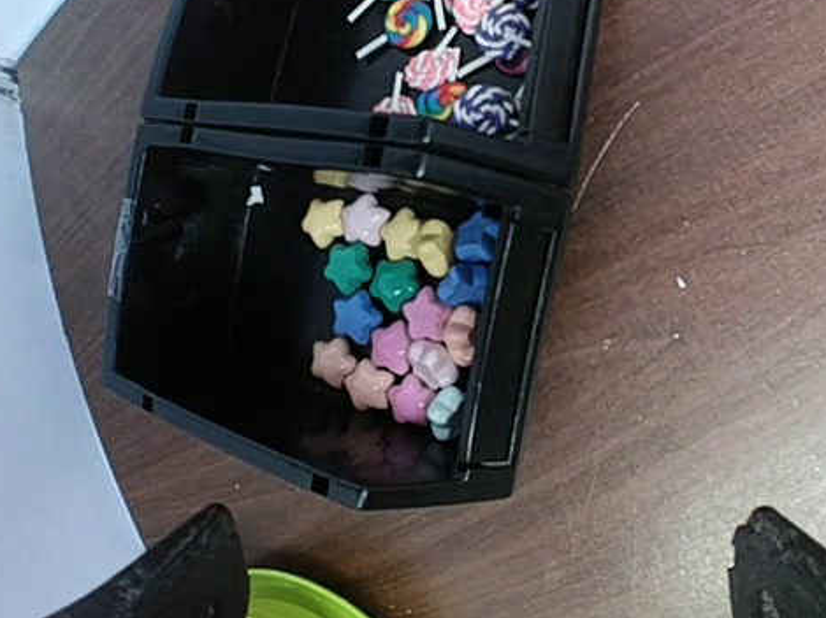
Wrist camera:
Seen from the wrist camera, the black tray at (218, 292) is offset from the fingertips by 137 mm left.
The black tray at (218, 292) lies ahead of the gripper tips, along the gripper axis, by 181 mm.
